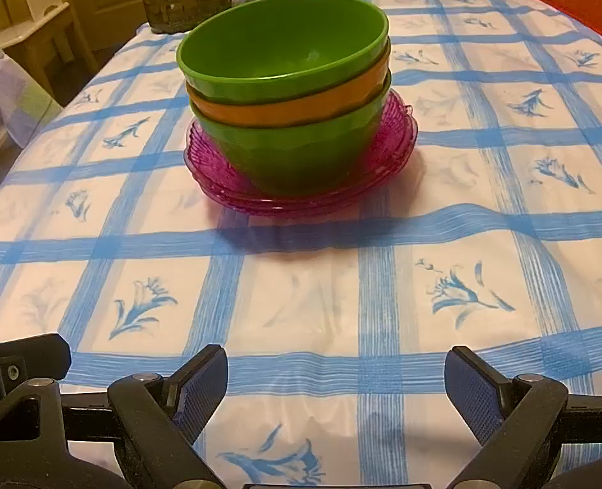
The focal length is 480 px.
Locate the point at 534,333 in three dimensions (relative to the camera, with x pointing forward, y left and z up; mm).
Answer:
(257, -138, -53)

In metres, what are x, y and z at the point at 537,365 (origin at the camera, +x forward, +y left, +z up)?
(0.245, -0.135, -0.070)

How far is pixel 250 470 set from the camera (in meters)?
0.243

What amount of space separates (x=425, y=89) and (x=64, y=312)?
407 millimetres

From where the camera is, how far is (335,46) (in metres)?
0.361

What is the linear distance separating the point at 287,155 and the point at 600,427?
0.262 metres

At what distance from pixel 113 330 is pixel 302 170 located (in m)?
0.176

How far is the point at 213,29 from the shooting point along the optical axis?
1.140ft

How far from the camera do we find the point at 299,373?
0.276 meters

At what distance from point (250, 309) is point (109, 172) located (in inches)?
9.80

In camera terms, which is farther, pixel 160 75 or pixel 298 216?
pixel 160 75

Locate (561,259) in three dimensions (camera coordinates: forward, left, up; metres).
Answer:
(0.294, -0.178, -0.011)

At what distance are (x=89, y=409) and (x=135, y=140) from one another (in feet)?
1.515

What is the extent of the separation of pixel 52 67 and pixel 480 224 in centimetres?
229.0

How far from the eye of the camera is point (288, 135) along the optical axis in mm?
295

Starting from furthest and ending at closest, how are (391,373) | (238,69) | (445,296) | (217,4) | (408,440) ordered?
1. (217,4)
2. (238,69)
3. (445,296)
4. (391,373)
5. (408,440)

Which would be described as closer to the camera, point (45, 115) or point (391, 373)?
point (391, 373)

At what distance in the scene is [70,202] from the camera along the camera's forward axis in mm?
441

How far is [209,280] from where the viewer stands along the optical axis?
341 millimetres

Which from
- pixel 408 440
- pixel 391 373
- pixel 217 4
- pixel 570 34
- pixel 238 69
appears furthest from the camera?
pixel 217 4

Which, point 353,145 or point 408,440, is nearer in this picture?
point 408,440

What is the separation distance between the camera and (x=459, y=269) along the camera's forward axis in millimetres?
306

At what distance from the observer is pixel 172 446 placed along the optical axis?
7.0 centimetres
